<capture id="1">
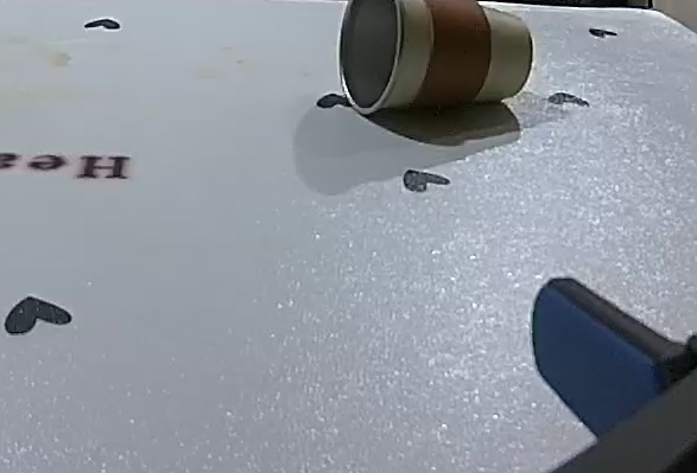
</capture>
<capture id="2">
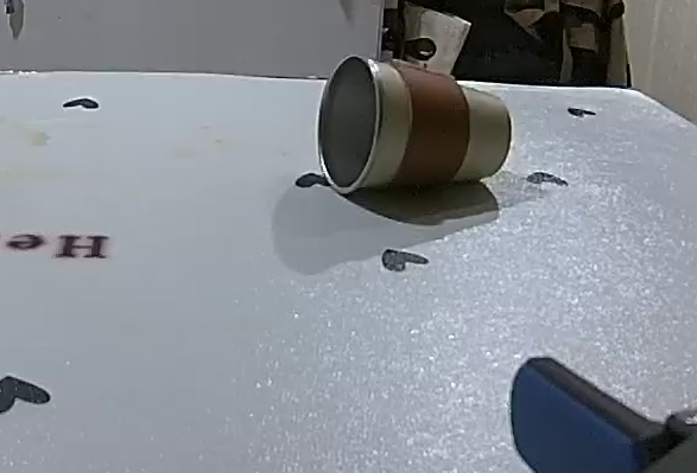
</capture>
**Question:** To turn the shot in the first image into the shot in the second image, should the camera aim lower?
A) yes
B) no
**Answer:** B

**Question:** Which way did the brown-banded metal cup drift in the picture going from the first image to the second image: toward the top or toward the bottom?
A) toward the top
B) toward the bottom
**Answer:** B

